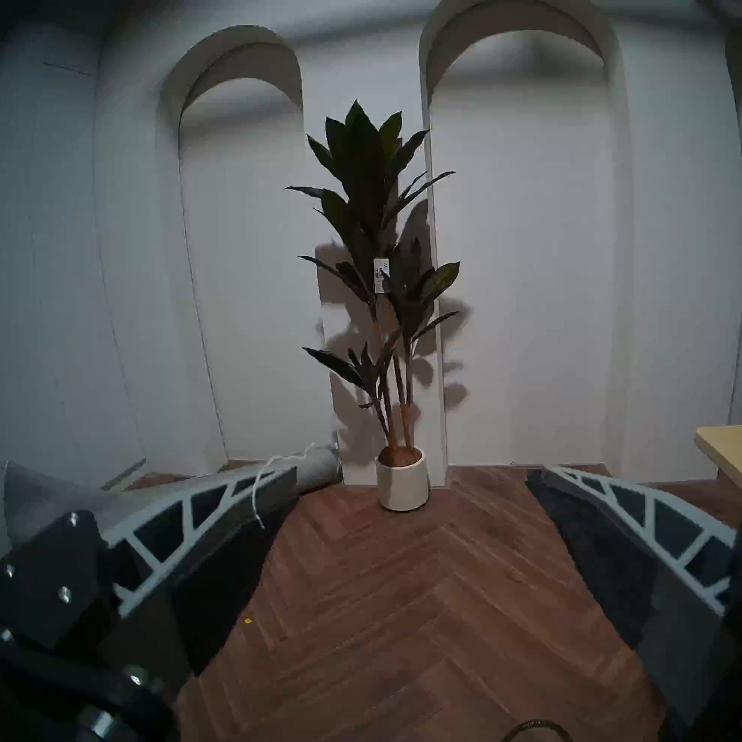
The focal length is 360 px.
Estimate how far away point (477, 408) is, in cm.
179.2
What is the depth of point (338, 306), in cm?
155.9
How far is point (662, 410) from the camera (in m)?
1.486
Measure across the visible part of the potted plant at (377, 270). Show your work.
Real size ≈ 146.1 cm
Edges: (366, 114), (396, 510)
Apparent size = sqrt((396 - 366)^2 + (510 - 114)^2) = 397 px
